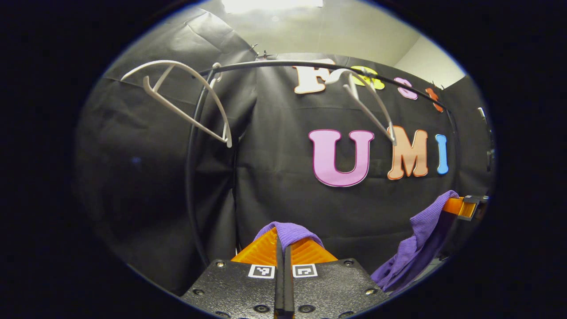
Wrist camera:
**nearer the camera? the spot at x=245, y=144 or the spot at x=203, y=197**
spot at x=203, y=197

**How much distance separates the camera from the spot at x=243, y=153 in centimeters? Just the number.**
59.4

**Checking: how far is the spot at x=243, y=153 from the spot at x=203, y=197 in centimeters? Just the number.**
27.6

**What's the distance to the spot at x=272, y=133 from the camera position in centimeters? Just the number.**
62.1

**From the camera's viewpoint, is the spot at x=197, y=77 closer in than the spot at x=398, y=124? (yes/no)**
yes

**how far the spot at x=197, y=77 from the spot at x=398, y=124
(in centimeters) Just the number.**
81.2

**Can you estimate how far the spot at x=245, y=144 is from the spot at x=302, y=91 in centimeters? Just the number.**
42.5

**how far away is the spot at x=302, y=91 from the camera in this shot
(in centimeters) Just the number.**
64.7

